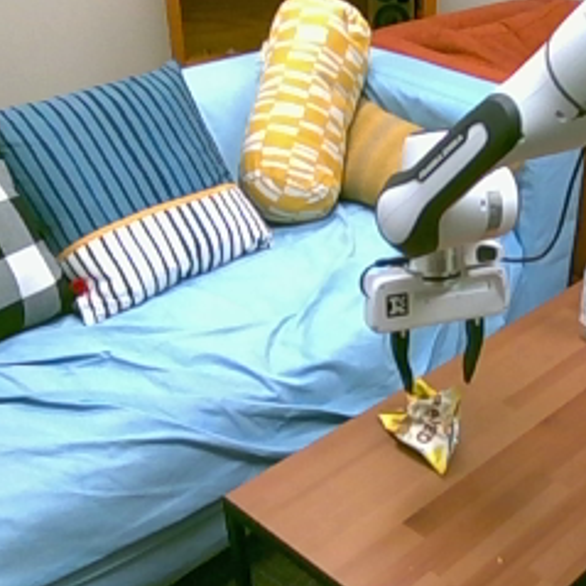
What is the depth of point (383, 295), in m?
1.264
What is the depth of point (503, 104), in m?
0.978
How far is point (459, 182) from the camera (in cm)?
103.4
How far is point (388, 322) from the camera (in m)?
1.280
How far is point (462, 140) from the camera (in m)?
1.016
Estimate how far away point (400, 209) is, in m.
1.102
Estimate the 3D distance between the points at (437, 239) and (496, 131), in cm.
17.3
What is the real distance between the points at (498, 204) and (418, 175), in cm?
12.3
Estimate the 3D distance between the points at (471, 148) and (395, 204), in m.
0.132
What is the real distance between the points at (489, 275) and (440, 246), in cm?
18.9
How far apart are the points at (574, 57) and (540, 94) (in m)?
0.058
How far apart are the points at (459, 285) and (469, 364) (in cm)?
11.8
